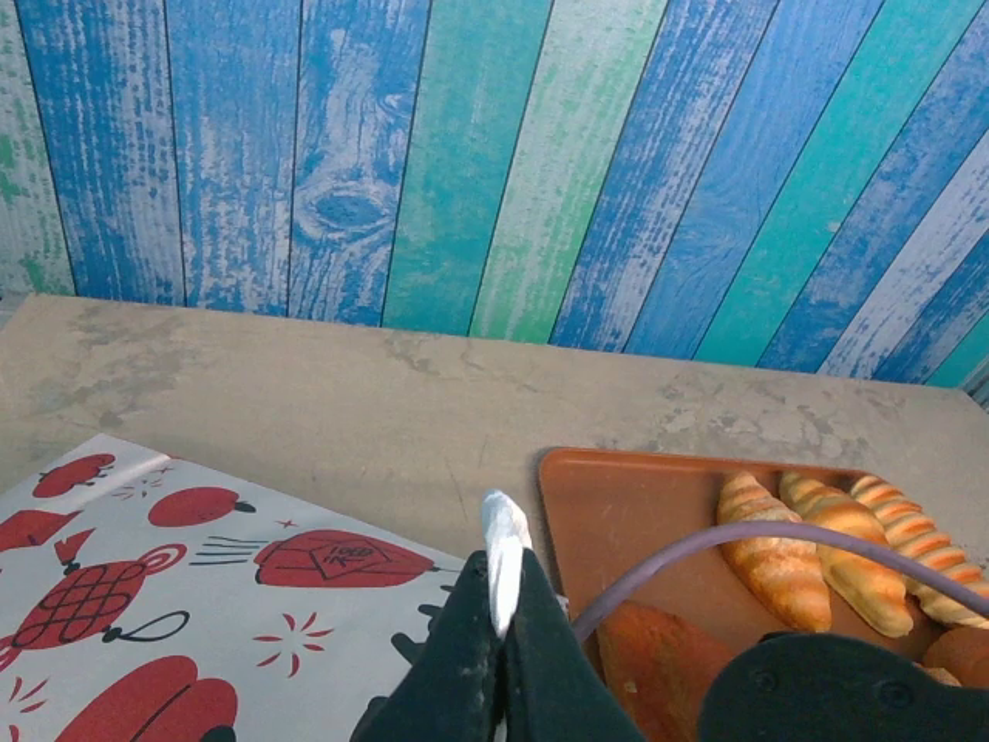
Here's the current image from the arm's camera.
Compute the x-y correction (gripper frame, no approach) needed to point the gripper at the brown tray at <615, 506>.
Right 0.10 m and down 0.26 m.

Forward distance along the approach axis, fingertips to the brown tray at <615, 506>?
0.33 m.

